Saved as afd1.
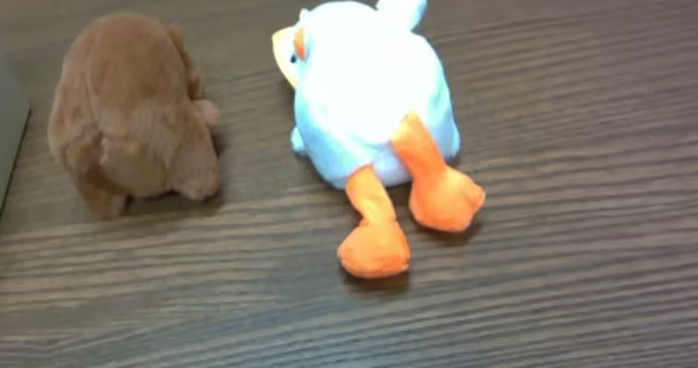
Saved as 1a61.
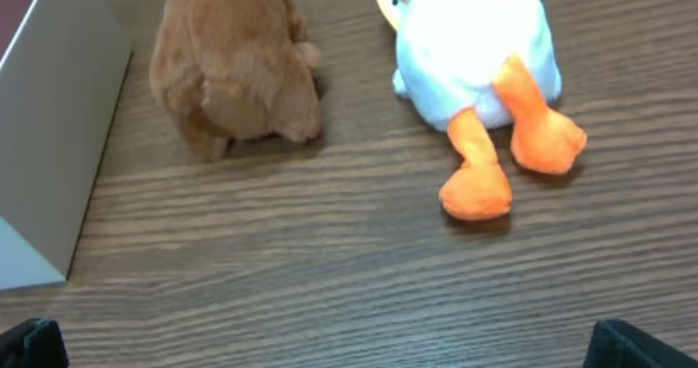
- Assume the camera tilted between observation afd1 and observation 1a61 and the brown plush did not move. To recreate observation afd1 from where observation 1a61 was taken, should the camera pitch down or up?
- Up
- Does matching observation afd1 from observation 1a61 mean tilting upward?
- Yes
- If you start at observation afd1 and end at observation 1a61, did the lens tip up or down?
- Down
